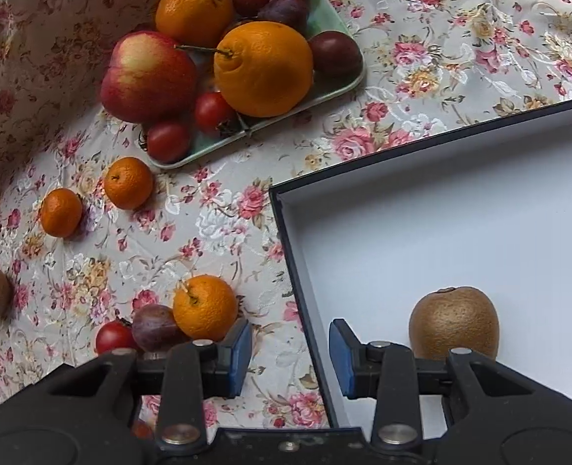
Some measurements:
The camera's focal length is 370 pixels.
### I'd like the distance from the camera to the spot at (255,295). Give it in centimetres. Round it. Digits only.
25

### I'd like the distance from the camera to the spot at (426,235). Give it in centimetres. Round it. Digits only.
22

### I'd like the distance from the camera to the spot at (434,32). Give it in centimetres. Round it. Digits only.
25

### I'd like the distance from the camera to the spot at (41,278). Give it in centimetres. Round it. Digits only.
30

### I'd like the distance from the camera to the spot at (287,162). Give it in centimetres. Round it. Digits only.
26

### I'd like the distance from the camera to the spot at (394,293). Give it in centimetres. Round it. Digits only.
22

